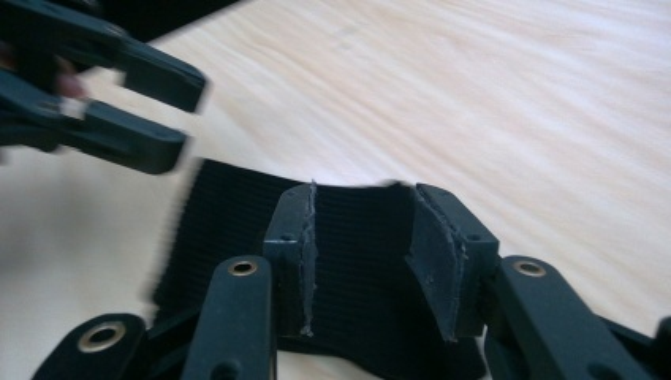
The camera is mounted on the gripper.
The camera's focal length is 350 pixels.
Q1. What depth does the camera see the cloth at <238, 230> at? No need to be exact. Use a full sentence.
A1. The cloth at <238, 230> is at a depth of 19 cm.

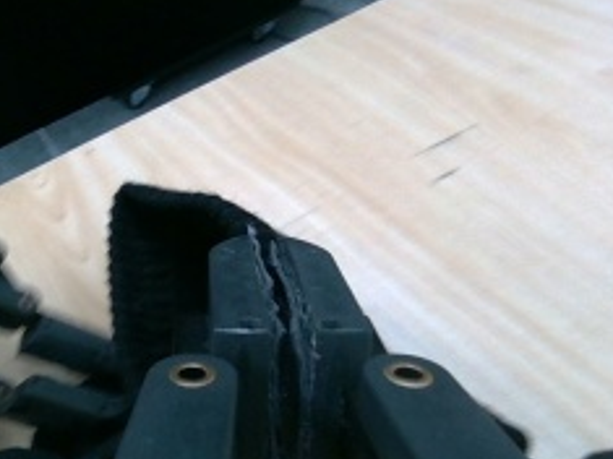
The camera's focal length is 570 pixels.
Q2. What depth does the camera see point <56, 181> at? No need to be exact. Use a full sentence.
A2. Point <56, 181> is at a depth of 33 cm.

